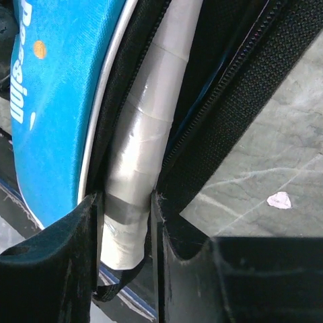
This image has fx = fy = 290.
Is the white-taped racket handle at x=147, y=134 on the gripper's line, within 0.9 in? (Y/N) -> N
